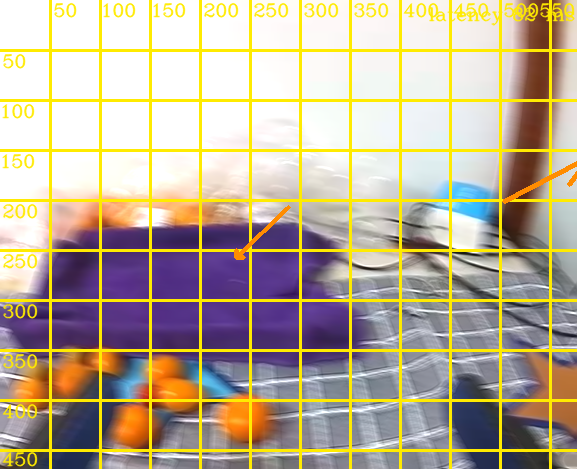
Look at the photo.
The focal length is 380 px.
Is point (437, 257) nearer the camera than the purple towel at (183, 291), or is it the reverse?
purple towel at (183, 291)
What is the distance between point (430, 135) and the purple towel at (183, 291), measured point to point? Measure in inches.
18.8
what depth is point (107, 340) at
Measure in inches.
13.6
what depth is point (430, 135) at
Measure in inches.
24.5
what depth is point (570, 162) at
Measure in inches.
19.3
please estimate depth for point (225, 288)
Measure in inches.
17.8
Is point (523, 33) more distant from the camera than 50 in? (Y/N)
N
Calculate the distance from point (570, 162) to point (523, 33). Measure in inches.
9.4
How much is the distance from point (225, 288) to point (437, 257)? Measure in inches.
11.7
